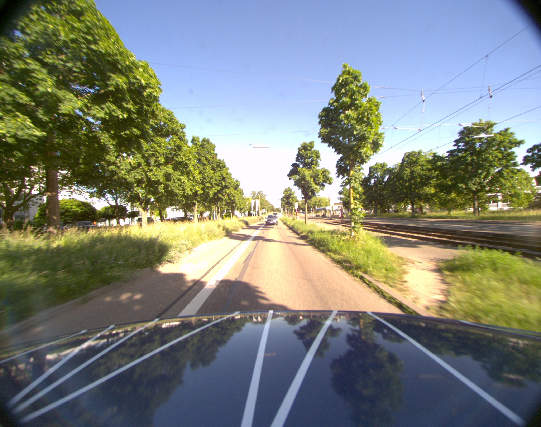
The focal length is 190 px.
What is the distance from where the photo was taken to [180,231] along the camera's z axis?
9443 millimetres

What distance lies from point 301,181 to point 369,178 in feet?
135

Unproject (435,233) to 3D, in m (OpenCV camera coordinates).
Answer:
(11.79, 1.29, 13.67)

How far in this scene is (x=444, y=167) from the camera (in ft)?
89.4

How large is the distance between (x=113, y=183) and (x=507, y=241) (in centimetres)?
2365

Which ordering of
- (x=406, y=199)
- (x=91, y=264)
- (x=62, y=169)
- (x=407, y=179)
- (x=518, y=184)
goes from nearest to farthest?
1. (x=91, y=264)
2. (x=62, y=169)
3. (x=518, y=184)
4. (x=407, y=179)
5. (x=406, y=199)

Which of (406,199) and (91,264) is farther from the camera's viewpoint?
(406,199)

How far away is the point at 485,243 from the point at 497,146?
24.6 m

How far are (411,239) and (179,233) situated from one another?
530 inches

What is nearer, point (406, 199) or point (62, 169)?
point (62, 169)

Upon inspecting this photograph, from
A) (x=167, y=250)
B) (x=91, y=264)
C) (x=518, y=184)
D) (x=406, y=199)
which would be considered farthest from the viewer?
(x=406, y=199)

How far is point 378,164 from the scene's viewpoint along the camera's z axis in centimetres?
4699

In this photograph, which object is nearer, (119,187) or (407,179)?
(119,187)

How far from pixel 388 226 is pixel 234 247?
58.3 ft

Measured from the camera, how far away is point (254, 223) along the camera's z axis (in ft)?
110

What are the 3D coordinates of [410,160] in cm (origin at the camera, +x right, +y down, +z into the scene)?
(2748, -1097, 3755)

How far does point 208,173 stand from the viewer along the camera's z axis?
1014 inches

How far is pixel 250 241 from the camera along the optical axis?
12174 millimetres

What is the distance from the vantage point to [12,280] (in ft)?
9.80

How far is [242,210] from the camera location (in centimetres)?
6504

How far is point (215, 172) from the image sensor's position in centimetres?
2908

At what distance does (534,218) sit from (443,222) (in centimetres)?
851

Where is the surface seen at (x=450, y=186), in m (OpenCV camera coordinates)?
(25.31, -4.11, 26.82)
